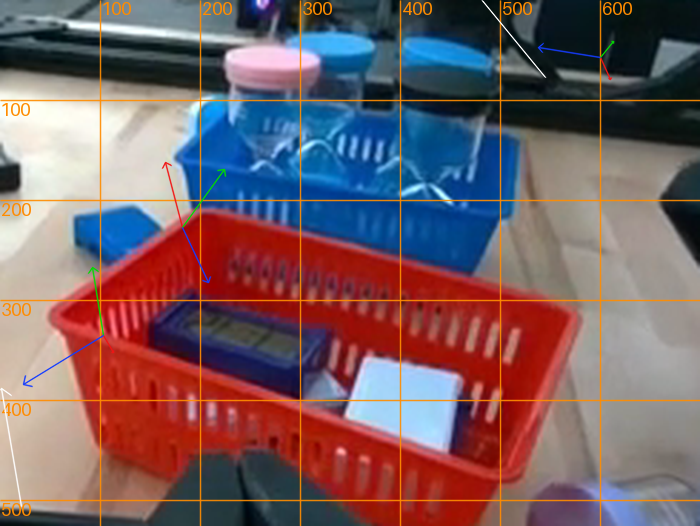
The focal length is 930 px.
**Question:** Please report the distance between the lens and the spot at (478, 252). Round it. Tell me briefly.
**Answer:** 43 centimetres or so.

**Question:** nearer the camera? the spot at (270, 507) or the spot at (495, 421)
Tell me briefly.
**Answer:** The spot at (270, 507) is the nearer one.

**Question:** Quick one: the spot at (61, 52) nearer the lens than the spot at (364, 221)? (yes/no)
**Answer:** No

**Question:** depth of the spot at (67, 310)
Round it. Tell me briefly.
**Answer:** Roughly 30 centimetres.

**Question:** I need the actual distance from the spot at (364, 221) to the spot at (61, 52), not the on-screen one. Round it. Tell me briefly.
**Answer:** The distance is about 39 centimetres.

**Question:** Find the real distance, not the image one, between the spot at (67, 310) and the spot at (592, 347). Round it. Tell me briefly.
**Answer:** approx 25 centimetres

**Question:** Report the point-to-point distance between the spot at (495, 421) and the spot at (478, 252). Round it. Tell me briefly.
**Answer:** Straight line: 10 centimetres.

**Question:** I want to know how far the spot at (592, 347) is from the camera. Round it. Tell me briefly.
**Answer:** I'd say 44 centimetres.

